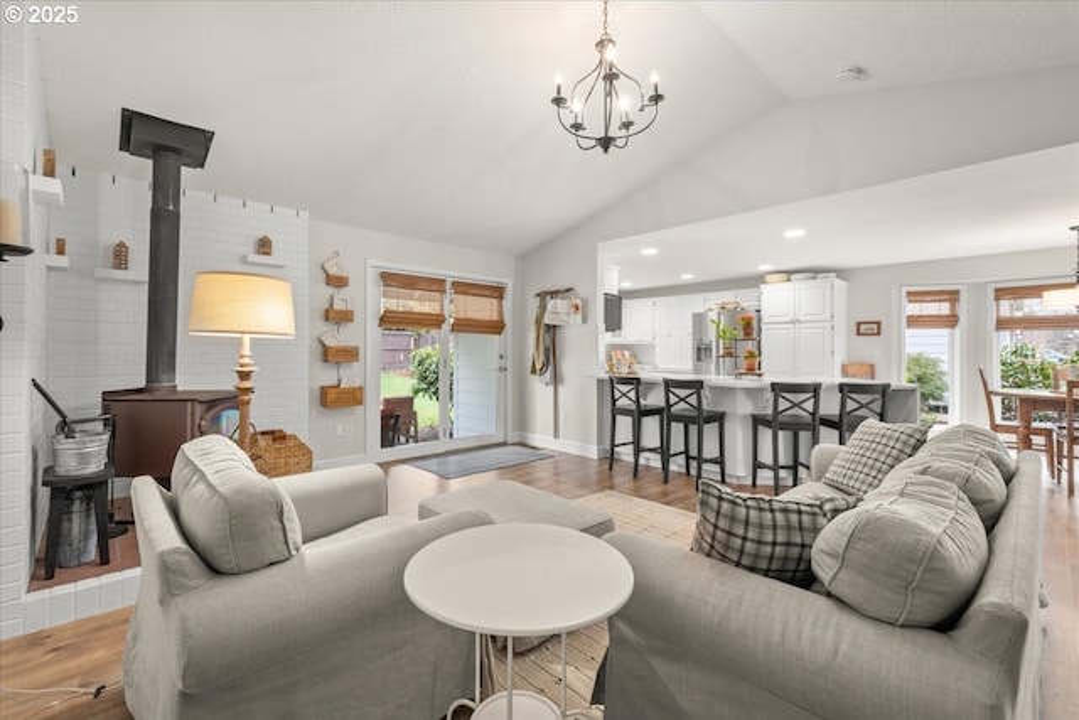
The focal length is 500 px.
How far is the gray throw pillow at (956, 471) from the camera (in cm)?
144.1
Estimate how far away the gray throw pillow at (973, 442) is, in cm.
187.0
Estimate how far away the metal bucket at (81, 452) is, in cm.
225.4
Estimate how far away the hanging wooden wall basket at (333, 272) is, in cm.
463.3
